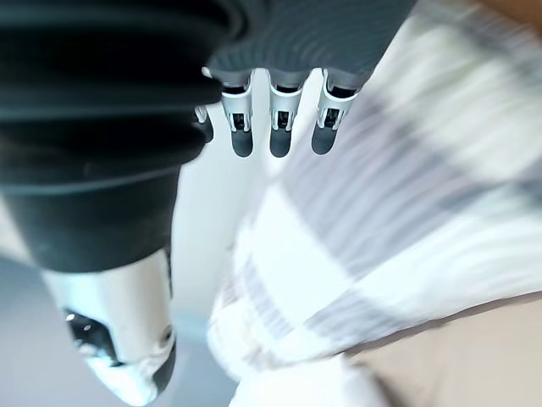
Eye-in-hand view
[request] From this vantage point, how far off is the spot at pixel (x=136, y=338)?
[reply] 3 in
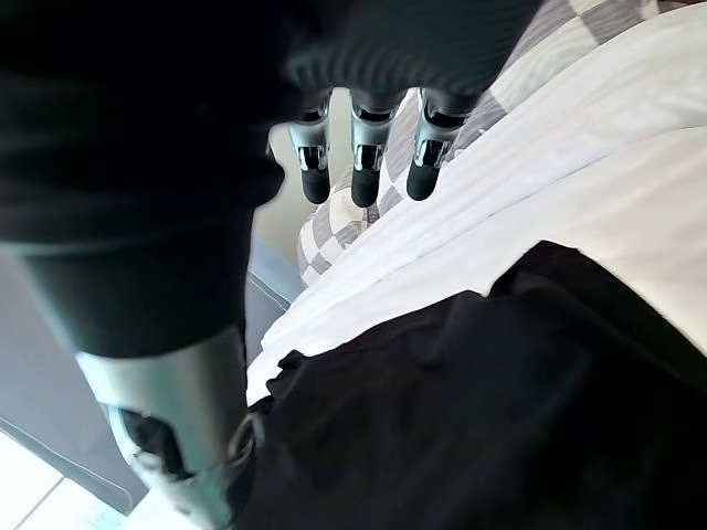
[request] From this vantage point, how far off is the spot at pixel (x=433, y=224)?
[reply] 20 in
